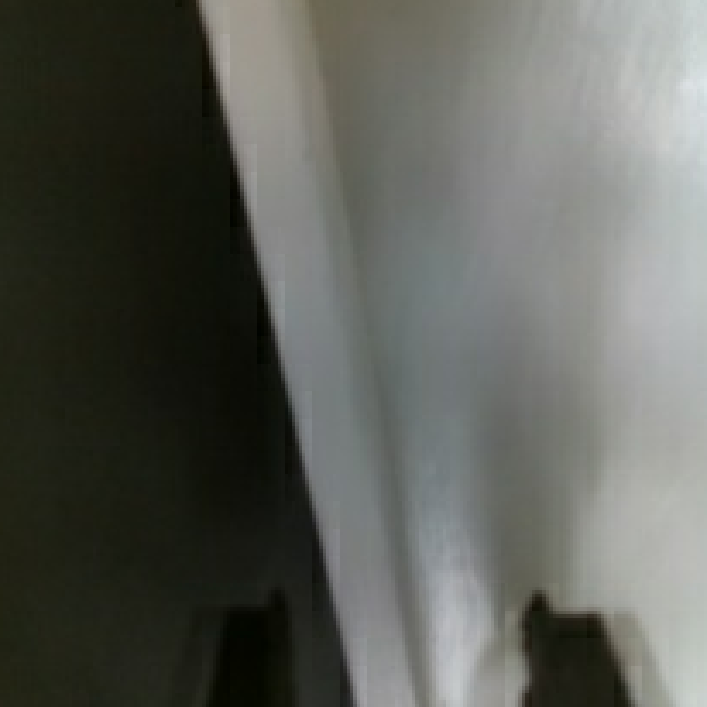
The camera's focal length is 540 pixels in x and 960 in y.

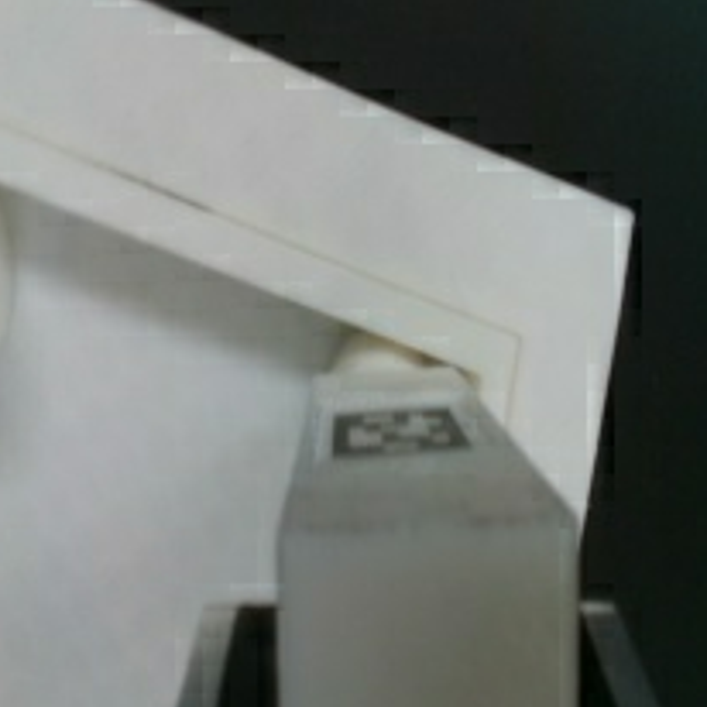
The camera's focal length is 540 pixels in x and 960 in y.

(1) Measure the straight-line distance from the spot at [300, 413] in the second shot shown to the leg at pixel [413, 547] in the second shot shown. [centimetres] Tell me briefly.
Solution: Just about 9.3 centimeters.
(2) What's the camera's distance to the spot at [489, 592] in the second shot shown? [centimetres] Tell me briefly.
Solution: Looks like 6.1 centimeters.
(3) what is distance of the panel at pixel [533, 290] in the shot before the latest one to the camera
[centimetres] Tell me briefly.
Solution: Estimated at 8.5 centimeters.
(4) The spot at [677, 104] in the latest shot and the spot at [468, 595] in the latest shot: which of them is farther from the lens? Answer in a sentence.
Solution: It's the spot at [677, 104] in the latest shot.
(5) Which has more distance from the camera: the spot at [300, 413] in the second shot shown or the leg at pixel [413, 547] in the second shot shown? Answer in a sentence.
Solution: It's the spot at [300, 413] in the second shot shown.
